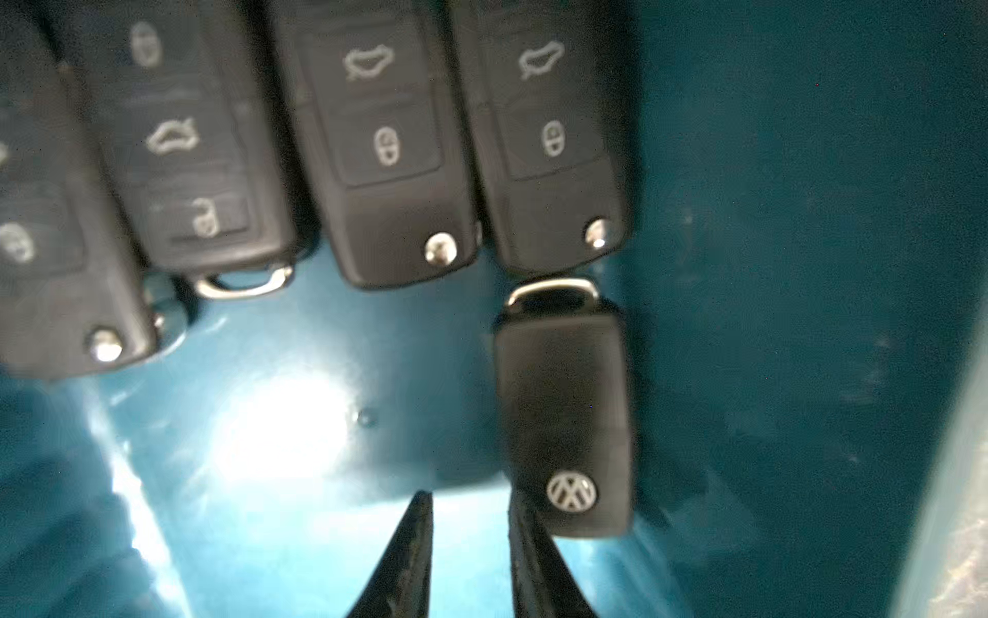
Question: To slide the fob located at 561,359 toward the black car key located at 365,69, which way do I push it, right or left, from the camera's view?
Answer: left

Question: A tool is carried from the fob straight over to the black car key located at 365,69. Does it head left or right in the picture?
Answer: left

